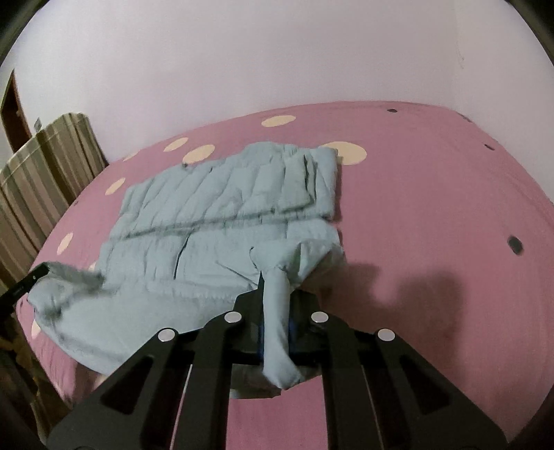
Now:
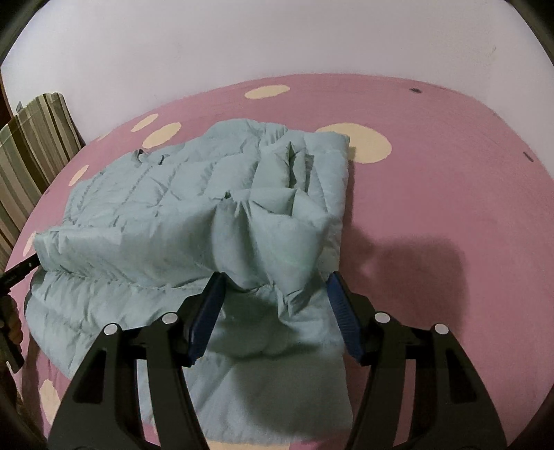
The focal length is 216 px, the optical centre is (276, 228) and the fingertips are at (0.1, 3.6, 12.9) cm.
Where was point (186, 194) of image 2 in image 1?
[244, 187]
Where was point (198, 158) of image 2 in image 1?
[240, 167]
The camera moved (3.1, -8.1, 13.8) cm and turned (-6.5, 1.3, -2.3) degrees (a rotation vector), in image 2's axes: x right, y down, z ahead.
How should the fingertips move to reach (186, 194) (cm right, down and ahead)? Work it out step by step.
Match in image 1: (244, 187)
Lens distortion: too large to triangulate
Depth: about 21.3 cm
Right of the camera: about -9.5 cm
Down from the camera: about -3.5 cm
Offset = (right, down, depth) - fingertips = (-9.5, -3.5, 21.3) - (0.1, 3.6, 12.9) = (-9.6, -7.1, 8.4) cm
Between the fingers? no
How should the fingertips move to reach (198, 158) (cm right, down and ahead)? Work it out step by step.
Match in image 1: (240, 167)
Lens distortion: too large to triangulate
Depth: about 27.2 cm
Right of the camera: about -10.7 cm
Down from the camera: about -9.6 cm
Offset = (right, down, depth) - fingertips = (-10.7, -9.6, 27.2) - (0.1, 3.6, 12.9) = (-10.8, -13.2, 14.3) cm
Between the fingers? no
